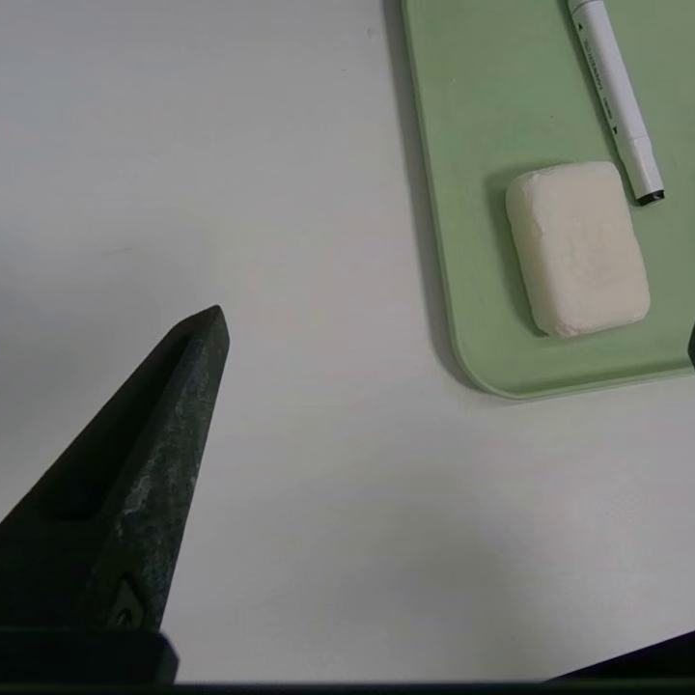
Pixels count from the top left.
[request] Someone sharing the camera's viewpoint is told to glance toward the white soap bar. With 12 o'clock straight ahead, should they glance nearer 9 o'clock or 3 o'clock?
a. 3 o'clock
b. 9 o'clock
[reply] a. 3 o'clock
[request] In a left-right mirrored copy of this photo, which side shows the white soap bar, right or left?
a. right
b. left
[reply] b. left
